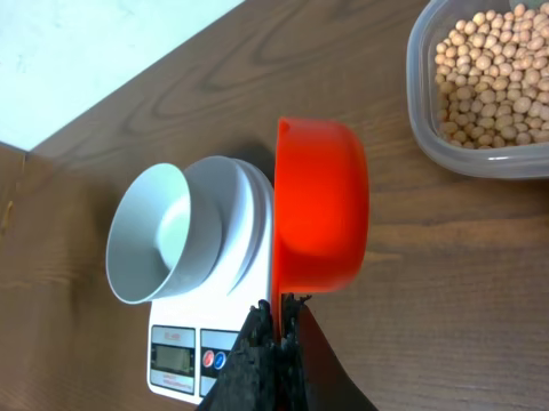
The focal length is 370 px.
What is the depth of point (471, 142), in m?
0.18
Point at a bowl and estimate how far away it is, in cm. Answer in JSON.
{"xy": [164, 247], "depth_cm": 35.9}
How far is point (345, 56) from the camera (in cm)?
33.4
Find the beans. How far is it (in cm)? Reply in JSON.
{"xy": [535, 63], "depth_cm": 18.3}
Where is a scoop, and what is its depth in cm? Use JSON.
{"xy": [320, 206], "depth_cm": 9.1}
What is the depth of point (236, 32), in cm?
46.5
